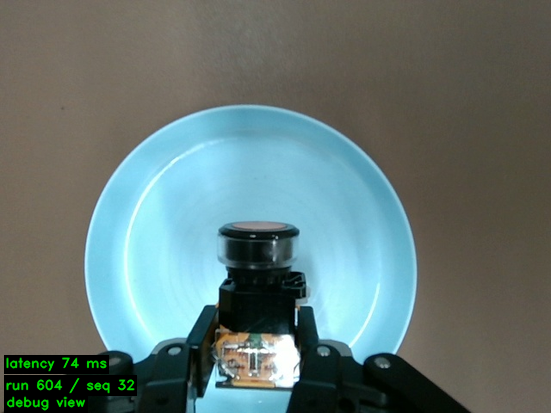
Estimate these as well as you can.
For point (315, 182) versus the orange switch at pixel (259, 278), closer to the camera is the orange switch at pixel (259, 278).
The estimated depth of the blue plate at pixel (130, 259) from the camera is 20.0 centimeters.
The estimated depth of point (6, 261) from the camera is 21.4 centimeters.
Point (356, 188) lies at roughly 18.8 centimeters from the camera.
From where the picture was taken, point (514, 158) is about 19.2 centimeters away.
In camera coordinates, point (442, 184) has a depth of 19.5 centimeters.
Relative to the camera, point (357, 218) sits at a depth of 19.2 centimeters.
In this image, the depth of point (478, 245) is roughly 19.6 centimeters.
